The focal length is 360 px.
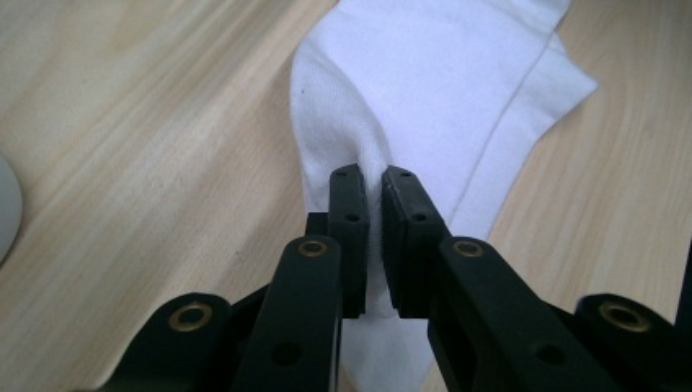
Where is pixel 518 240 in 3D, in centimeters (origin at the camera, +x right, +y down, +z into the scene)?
(6.8, 1.8, 14.0)

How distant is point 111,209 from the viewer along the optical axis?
0.379ft

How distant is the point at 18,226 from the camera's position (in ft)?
0.351

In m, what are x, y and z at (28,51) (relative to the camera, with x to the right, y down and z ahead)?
(-0.111, -0.051, 0.123)

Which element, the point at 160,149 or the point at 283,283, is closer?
the point at 283,283

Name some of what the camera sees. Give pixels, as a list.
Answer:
- smooth fabric (441, 90)

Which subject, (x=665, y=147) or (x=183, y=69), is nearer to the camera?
(x=183, y=69)

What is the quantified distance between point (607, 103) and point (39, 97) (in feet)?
0.768

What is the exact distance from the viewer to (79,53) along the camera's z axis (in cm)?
12.7

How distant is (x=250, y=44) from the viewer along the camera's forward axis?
0.459 ft

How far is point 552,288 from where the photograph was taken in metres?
0.137

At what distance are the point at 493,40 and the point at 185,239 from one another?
0.147 m

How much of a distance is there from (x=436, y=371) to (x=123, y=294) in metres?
0.100

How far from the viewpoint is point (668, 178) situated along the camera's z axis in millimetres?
162

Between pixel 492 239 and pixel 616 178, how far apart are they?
0.073m

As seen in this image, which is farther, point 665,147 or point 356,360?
point 665,147

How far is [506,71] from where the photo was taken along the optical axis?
151 millimetres

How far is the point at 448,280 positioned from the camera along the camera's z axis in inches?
2.63
